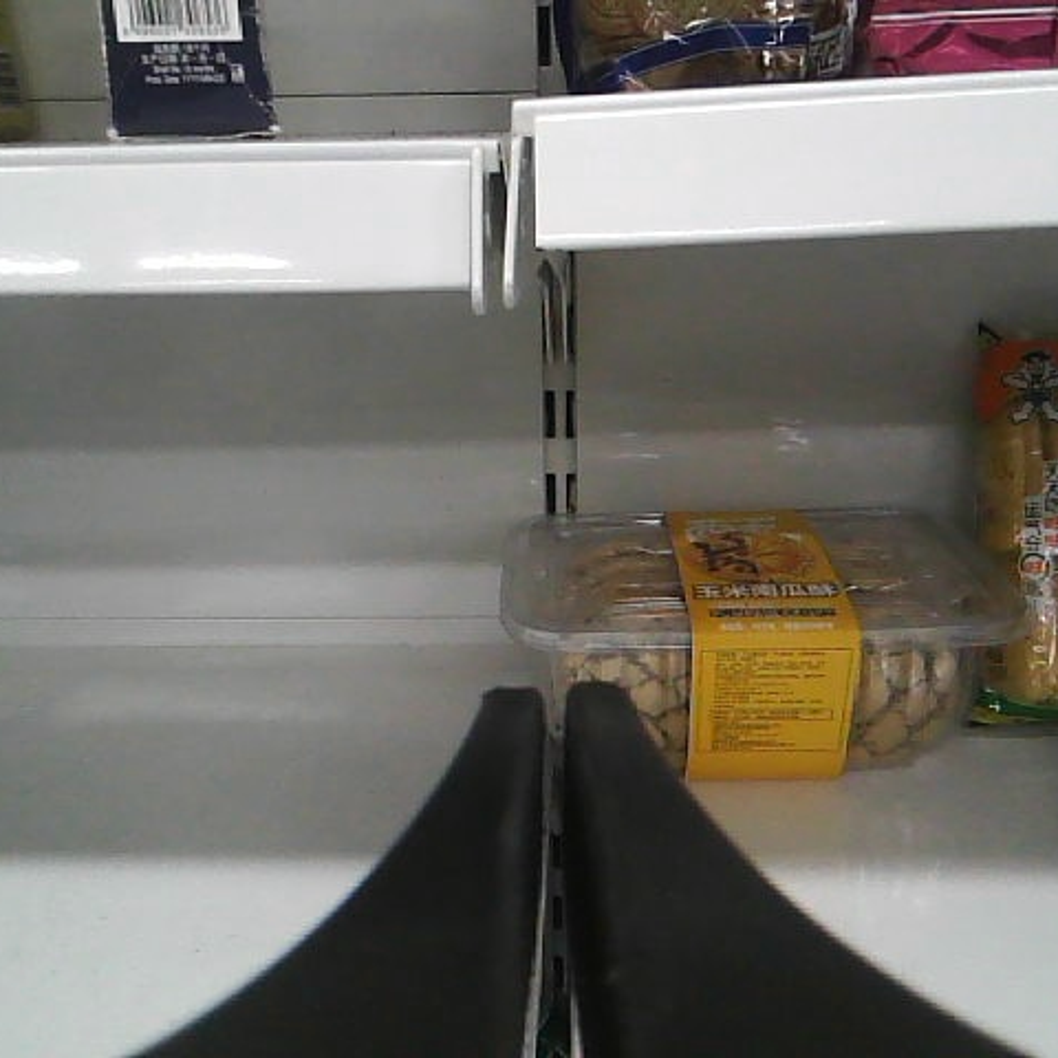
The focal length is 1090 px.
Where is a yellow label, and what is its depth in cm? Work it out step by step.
Position in the image: (776, 633)
Endpoints: (693, 649), (860, 637)
Span in the image = √((860 - 693)² + (649 - 637)²) = 167 px
True span ≈ 7.2 cm
Distance = focal length · true span / span in the image = 1090 · 7.2 / 167 = 47.0 cm
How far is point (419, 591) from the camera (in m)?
0.651
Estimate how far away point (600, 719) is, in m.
0.107
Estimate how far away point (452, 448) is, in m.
0.624
